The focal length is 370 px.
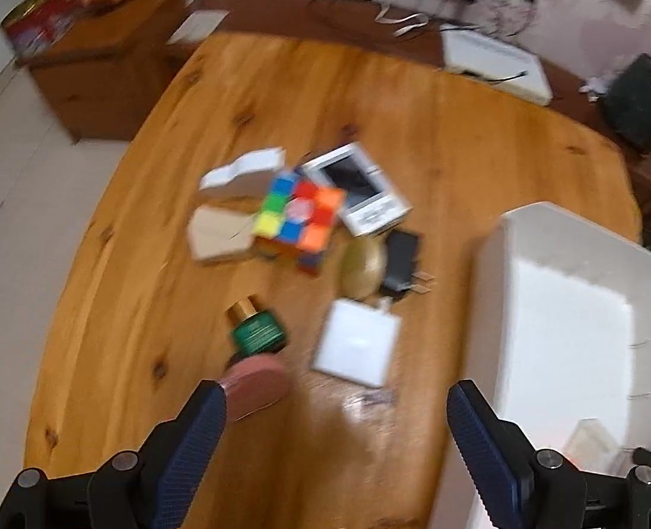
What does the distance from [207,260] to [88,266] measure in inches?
5.12

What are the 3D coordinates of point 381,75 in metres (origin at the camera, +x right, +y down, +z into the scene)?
(0.069, -0.243, 0.417)

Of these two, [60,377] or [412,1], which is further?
[412,1]

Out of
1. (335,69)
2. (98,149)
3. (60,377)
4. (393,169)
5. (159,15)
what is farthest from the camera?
(98,149)

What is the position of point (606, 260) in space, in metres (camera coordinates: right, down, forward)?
(0.276, -0.010, 0.281)

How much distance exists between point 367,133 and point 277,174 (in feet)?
0.45

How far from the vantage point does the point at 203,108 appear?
14.93 inches

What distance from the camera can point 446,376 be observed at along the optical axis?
0.28 meters

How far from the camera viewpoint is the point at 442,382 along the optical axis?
28.2 centimetres

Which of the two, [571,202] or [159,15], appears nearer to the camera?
[571,202]

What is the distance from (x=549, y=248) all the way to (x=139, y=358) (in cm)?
38.3

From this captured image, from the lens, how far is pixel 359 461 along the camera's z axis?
0.26 metres

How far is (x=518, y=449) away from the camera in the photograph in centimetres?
7.1

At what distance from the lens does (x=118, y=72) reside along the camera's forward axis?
0.80 meters

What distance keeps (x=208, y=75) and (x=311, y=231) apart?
291 millimetres

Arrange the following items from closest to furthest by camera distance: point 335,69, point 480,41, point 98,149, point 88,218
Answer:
point 335,69 → point 480,41 → point 88,218 → point 98,149

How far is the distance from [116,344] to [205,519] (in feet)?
0.55

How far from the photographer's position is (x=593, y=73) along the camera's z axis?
36.56 inches

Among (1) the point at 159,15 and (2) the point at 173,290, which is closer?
(2) the point at 173,290

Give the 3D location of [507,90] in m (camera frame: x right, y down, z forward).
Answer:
(0.490, -0.486, 0.829)

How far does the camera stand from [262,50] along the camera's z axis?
1.399 feet

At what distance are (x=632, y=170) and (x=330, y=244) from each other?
113.0 centimetres

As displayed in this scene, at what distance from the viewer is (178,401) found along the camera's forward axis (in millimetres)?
263
